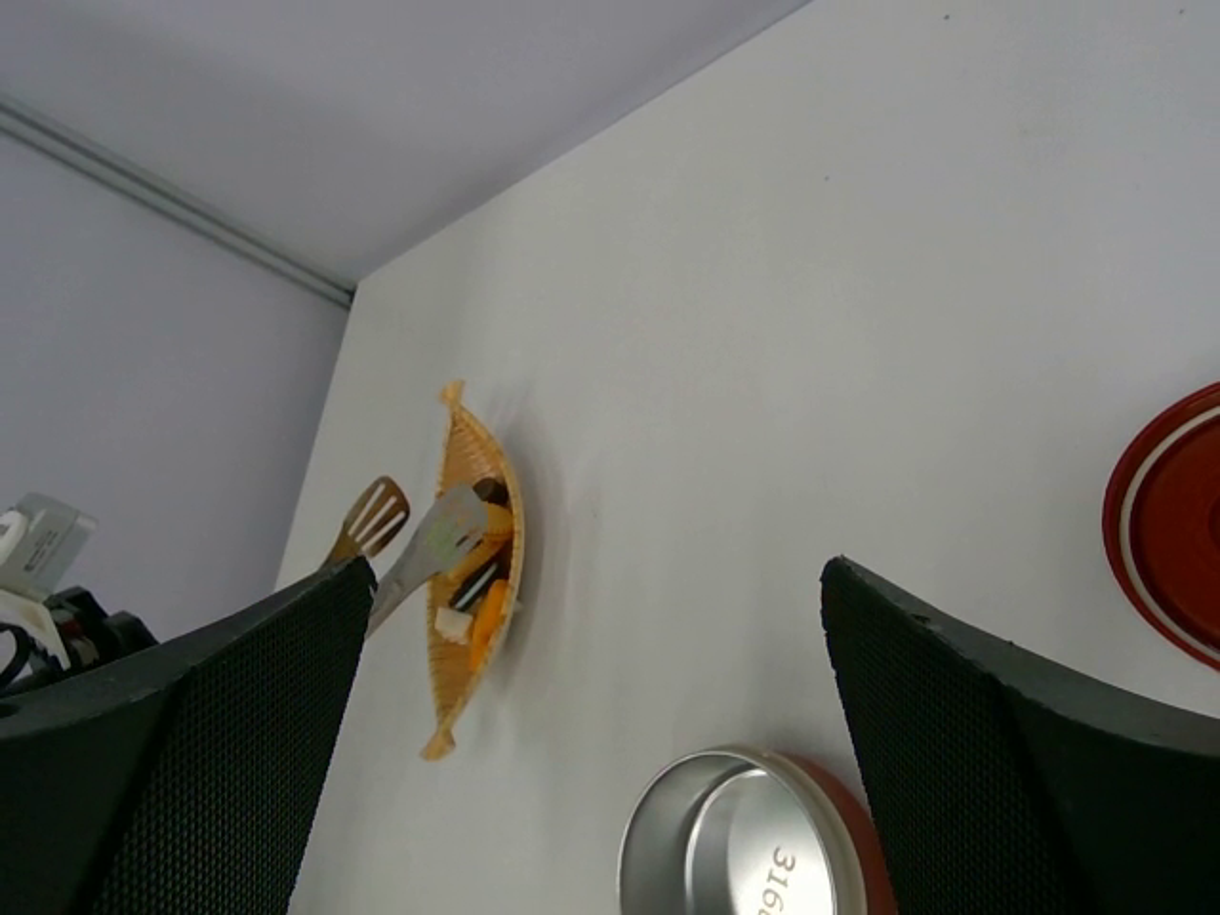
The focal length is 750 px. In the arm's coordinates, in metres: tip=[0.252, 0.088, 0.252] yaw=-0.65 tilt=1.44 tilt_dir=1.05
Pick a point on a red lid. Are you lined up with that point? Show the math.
Red lid: at (1163, 494)
Where the gripper would land, going straight down: (994, 725)
Gap right in the image ≈ 0.084 m
Gap up in the image ≈ 0.074 m
Image right, in the arm's axes = (cos(yaw), sin(yaw)) = (cos(-0.65), sin(-0.65)) = (0.796, -0.605)
Image up, in the arm's axes = (-sin(yaw), cos(yaw)) = (0.605, 0.796)
Move = gap right · image right + gap up · image up = 0.084 · (0.796, -0.605) + 0.074 · (0.605, 0.796) = (0.112, 0.008) m
Target = tip + move = (0.252, 0.088) + (0.112, 0.008) = (0.364, 0.096) m
Distance to move = √(0.112² + 0.008²) = 0.112 m
Lined up (within 0.02 m)? 0.112 ≥ 0.02, so no
